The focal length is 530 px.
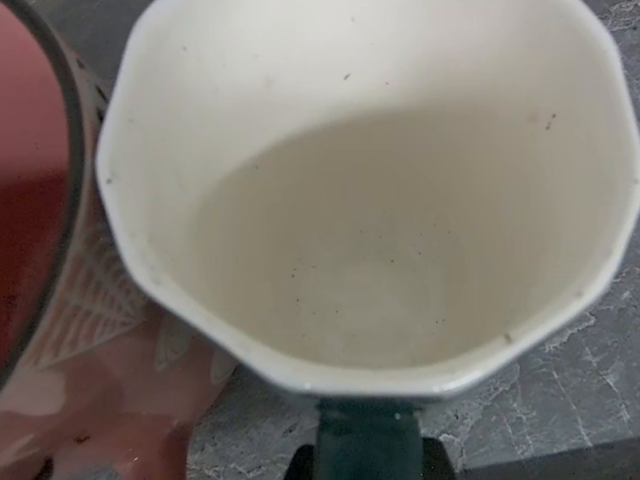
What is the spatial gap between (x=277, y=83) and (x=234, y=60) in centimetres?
1.1

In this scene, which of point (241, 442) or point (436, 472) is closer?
point (436, 472)

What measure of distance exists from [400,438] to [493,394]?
11.8cm

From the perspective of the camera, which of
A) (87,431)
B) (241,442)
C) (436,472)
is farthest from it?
(241,442)

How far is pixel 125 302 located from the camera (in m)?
0.096

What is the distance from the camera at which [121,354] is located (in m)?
0.100

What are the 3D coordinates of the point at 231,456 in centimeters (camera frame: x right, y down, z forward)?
(-2.7, 6.4, 18.4)

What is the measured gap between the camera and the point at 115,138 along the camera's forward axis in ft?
0.272

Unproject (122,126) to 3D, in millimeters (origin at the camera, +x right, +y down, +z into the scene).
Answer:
(-30, -17, 85)

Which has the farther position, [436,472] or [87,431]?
[87,431]

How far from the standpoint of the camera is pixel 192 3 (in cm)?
9.2

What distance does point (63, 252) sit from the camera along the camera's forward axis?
3.10 inches

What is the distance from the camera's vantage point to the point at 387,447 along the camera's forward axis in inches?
2.87

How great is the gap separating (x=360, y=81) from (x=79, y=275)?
0.210 ft

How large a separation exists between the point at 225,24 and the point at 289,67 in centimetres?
1.6

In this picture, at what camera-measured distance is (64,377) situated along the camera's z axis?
86 millimetres

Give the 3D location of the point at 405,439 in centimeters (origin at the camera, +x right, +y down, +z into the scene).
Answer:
(1.2, 2.4, 7.3)

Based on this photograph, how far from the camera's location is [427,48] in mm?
104

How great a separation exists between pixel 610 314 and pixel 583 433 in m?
0.038

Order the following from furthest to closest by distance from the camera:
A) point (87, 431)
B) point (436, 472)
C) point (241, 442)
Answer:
1. point (241, 442)
2. point (87, 431)
3. point (436, 472)

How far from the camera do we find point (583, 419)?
0.571ft

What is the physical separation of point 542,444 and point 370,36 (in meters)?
0.136
